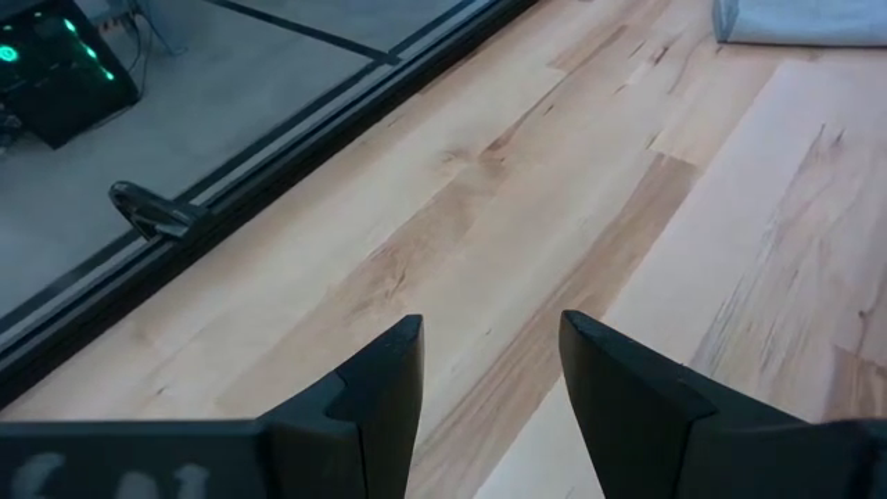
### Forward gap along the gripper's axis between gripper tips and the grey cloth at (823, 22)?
About 28.6 cm.

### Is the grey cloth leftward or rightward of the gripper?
Right.

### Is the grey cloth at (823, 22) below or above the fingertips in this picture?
Above.

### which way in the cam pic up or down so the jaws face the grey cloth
Up.

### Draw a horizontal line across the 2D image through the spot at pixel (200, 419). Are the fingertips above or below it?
Above.

